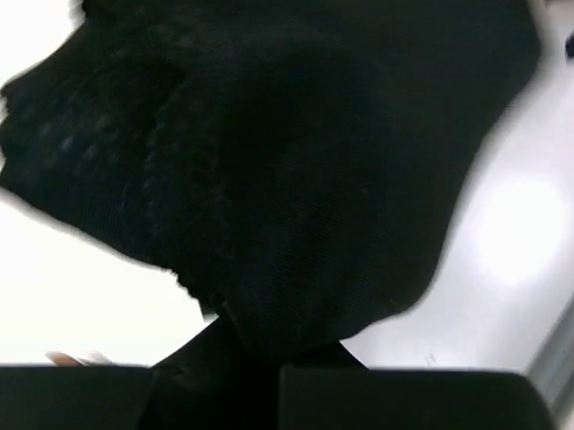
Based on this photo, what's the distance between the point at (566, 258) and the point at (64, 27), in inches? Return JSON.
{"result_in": 21.2}
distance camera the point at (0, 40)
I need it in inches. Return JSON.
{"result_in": 17.5}
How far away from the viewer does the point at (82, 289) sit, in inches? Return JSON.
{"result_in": 16.5}
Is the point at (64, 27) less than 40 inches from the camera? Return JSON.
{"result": true}
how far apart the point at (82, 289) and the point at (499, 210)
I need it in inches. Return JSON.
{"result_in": 15.9}
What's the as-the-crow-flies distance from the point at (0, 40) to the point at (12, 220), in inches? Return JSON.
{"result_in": 6.9}
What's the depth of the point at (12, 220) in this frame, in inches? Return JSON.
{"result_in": 16.7}
